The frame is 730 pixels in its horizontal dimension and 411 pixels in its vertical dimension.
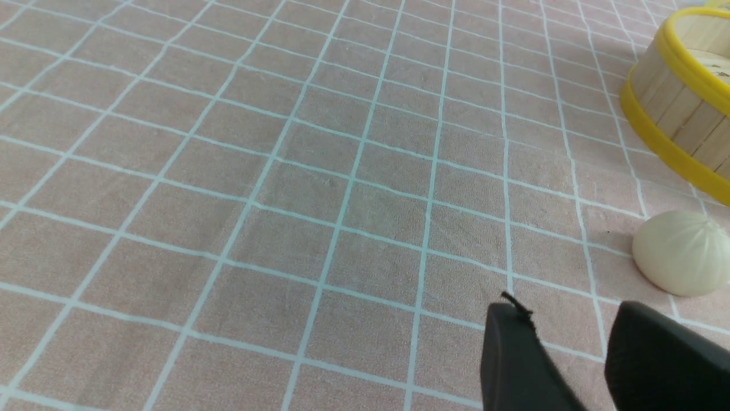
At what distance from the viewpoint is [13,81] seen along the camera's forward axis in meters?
0.289

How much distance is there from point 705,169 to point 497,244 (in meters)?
0.187

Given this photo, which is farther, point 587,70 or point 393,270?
point 587,70

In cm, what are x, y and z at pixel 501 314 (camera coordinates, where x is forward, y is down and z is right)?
(10.7, 2.1, 2.8)

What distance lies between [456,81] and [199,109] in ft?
0.671

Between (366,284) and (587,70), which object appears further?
(587,70)

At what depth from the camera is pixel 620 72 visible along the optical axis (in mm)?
506

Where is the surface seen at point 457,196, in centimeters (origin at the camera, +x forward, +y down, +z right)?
(31.5, -1.0, 5.4)

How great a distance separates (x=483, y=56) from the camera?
45.6cm

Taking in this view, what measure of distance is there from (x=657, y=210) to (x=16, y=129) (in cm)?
39.0

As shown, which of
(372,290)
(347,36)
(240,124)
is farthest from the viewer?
(347,36)

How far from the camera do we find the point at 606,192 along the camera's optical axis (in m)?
0.356

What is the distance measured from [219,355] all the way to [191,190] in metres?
0.095

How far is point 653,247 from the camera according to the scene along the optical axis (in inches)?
11.44

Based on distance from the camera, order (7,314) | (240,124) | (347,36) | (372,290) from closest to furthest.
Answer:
(7,314) < (372,290) < (240,124) < (347,36)

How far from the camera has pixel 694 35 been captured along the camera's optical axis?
471 mm

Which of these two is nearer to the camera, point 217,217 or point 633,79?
point 217,217

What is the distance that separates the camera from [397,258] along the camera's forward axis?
26.7 centimetres

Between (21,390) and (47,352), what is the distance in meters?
0.015

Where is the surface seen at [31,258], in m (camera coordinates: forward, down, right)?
(0.218, 0.020, -0.142)

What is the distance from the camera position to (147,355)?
202 mm

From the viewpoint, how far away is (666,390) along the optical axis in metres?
0.093

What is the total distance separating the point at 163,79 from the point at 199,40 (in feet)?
0.182
